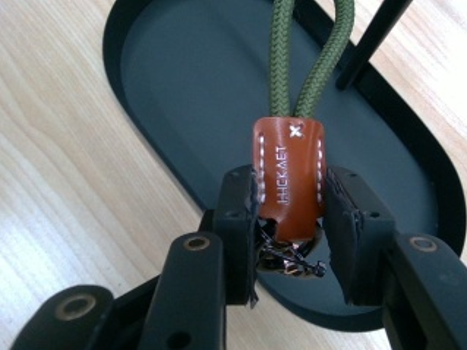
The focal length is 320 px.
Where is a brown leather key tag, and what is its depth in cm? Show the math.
Pixel: (287, 136)
Edges: (289, 117), (289, 242)
Span in pixels = 242 - 117 = 125 px
True span ≈ 3.9 cm
Depth = focal length × true span / span in pixels = 320 × 3.9 / 125 = 10.0 cm
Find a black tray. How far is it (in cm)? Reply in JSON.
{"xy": [186, 44], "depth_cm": 25.1}
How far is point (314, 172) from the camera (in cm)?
10.2
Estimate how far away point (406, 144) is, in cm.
24.1
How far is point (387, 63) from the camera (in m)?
0.26
